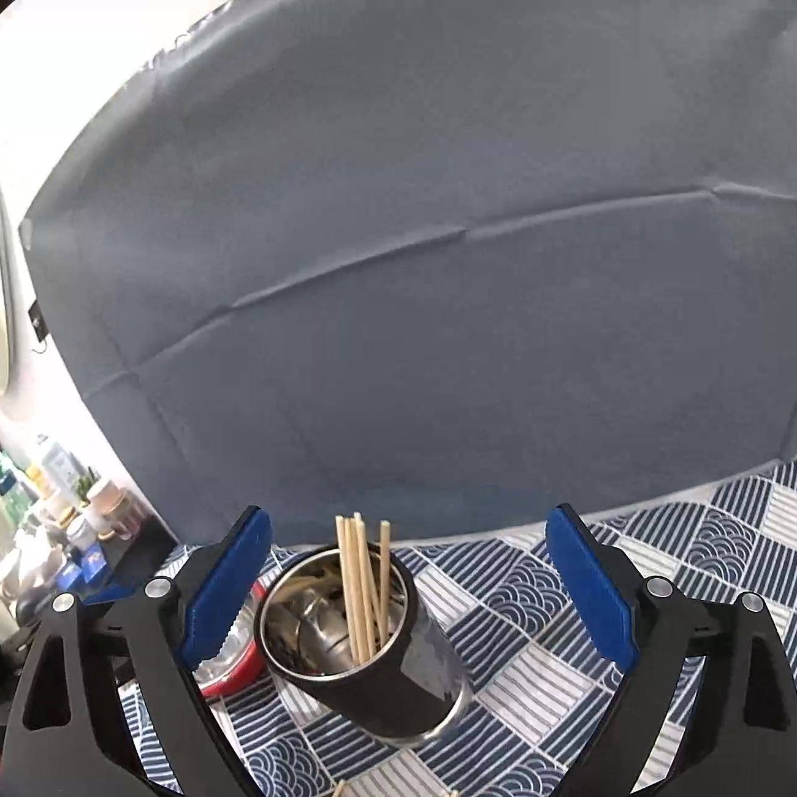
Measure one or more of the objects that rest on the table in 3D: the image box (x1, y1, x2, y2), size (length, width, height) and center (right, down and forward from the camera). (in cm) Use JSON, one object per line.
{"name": "black cylindrical container", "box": [254, 546, 472, 746], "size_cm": [10.9, 9.7, 16.1], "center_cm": [-1.6, 19.7, 22.7]}

